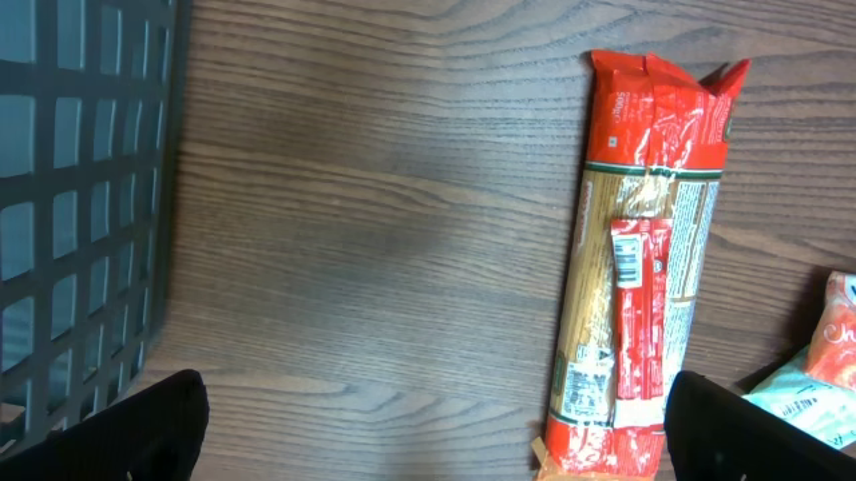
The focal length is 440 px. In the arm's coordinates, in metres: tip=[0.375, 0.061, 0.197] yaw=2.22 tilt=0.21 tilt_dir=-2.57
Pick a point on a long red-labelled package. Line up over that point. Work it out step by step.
Long red-labelled package: pixel (661, 115)
Where the gripper would land: (423, 217)
Gap right in the image ≈ 0.136 m
Gap up in the image ≈ 0.068 m
Image right, in the arm's axes = (cos(yaw), sin(yaw)) = (cos(2.22), sin(2.22)) = (-0.605, 0.797)
Image up, in the arm's axes = (-sin(yaw), cos(yaw)) = (-0.797, -0.605)
Move = gap right × image right + gap up × image up = 0.136 × (-0.605, 0.797) + 0.068 × (-0.797, -0.605) = (-0.136, 0.067) m
New position = tip + move = (0.375, 0.061) + (-0.136, 0.067) = (0.239, 0.128) m
Length of the move = √((-0.136)² + 0.067²) = 0.152 m
Already lined up (within 0.02 m)? 0.152 ≥ 0.02, so no
